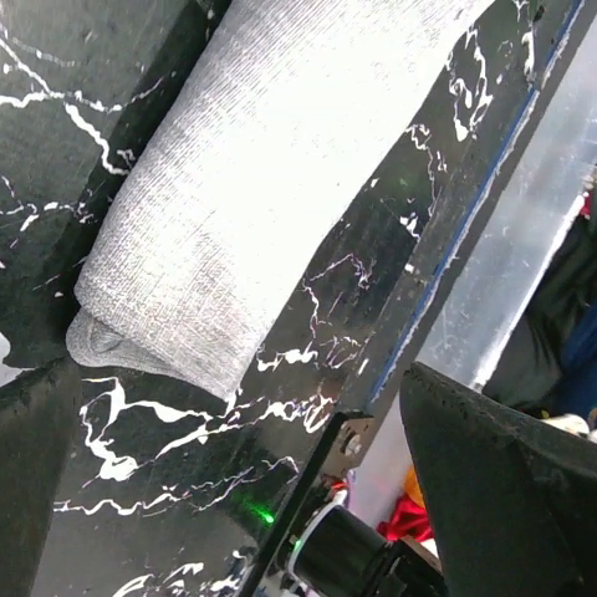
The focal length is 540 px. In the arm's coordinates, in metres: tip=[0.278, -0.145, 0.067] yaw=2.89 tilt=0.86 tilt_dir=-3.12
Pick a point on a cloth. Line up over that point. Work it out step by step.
Cloth: pixel (316, 71)
Where the gripper would land: (205, 346)
Gap right in the image ≈ 0.050 m
Gap up in the image ≈ 0.066 m
Image right, in the arm's axes = (cos(yaw), sin(yaw)) = (cos(2.89), sin(2.89)) = (-0.969, 0.249)
Image up, in the arm's axes = (-sin(yaw), cos(yaw)) = (-0.249, -0.969)
Move = gap right * image right + gap up * image up = 0.050 * (-0.969, 0.249) + 0.066 * (-0.249, -0.969) = (-0.065, -0.052) m
Goal = tip + move = (0.278, -0.145) + (-0.065, -0.052) = (0.213, -0.197) m
Length of the move = sqrt((-0.065)^2 + (-0.052)^2) = 0.083 m
Lined up already (within 0.02 m)? 0.083 >= 0.02, so no
